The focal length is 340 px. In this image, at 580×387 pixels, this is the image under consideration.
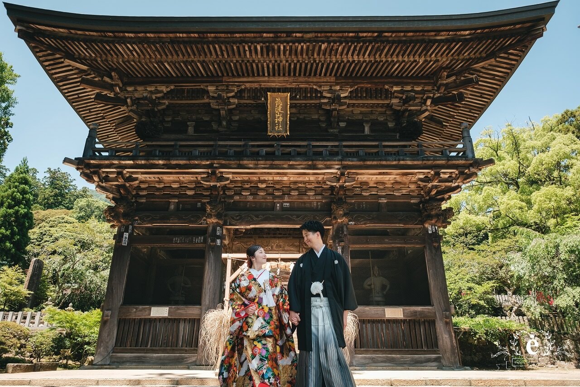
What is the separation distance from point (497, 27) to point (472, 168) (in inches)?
126

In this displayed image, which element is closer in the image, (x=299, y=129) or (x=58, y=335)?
(x=299, y=129)

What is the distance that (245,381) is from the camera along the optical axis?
11.9ft

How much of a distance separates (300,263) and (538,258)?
14529 millimetres

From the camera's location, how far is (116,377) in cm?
579

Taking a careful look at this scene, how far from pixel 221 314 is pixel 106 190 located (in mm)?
4754

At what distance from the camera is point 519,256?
15.2 metres

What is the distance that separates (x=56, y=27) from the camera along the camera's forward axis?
7.61 meters

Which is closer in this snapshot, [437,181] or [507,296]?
[437,181]

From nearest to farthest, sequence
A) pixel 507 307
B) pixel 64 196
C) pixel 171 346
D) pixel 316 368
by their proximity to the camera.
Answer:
pixel 316 368
pixel 171 346
pixel 507 307
pixel 64 196

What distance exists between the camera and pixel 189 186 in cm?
889

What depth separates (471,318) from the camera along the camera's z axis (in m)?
14.8

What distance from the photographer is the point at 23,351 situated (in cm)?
1151

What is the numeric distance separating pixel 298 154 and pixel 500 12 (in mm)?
5751

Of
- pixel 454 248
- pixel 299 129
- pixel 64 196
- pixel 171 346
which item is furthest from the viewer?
pixel 64 196

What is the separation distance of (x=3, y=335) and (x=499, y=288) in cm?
2347

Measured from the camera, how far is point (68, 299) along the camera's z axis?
2305cm

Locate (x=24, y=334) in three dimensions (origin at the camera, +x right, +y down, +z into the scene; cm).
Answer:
(-908, 482, 1159)

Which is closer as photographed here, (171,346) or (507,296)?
(171,346)

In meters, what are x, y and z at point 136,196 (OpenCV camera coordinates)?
(-4.15, 0.07, 9.16)

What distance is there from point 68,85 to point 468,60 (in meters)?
10.8

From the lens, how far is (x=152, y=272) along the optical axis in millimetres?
9875

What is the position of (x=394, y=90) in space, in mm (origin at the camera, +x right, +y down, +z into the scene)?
(2792, -2750, 9055)
